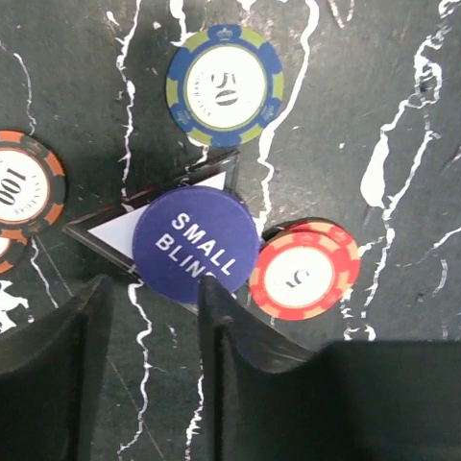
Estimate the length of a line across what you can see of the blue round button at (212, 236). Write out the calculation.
True size ≈ 4.6 cm
Edges: (135, 262), (254, 223)
Size in pixels = √((254 - 135)² + (262 - 223)²) = 125 px
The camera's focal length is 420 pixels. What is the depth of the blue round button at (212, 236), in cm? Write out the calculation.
Depth = focal length × true size / size in pixels = 420 × 4.6 / 125 = 15.5 cm
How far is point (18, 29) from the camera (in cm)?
13.6
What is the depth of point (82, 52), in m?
0.14
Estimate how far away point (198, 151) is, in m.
0.15
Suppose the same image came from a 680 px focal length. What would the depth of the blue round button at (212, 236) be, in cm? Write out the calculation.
Depth = focal length × true size / size in pixels = 680 × 4.6 / 125 = 25.0 cm
